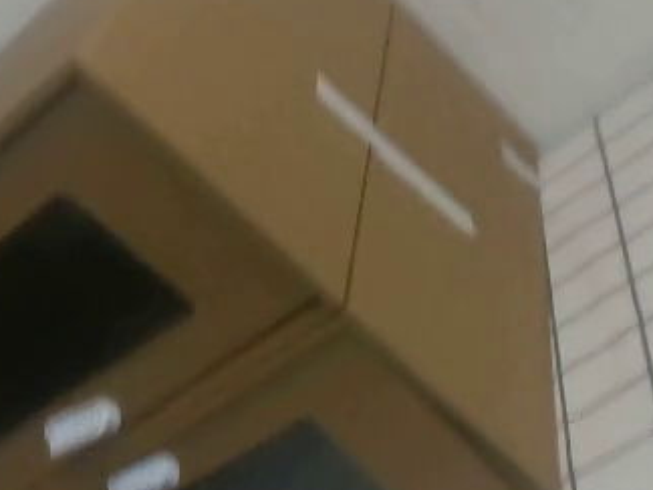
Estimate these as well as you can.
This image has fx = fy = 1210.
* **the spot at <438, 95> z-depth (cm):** 70.7
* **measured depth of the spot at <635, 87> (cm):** 76.3
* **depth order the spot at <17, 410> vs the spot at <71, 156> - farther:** spot at <17, 410>
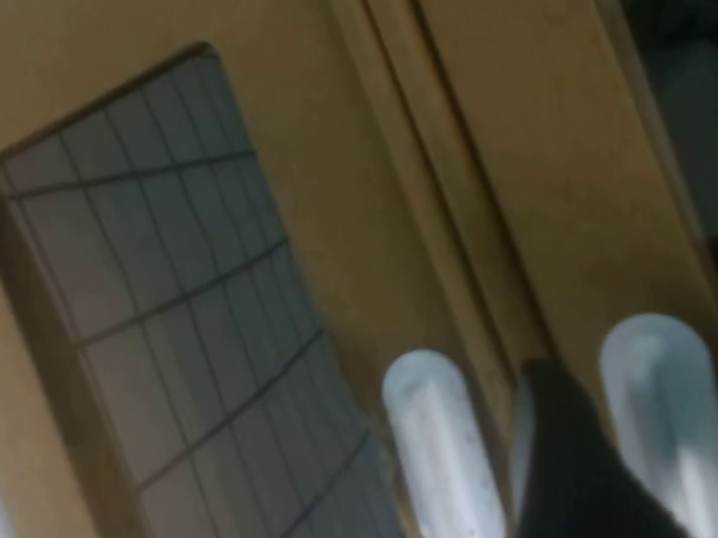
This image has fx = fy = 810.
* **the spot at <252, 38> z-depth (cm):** 15.2
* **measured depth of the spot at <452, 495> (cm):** 15.2
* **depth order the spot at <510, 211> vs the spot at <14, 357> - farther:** spot at <14, 357>
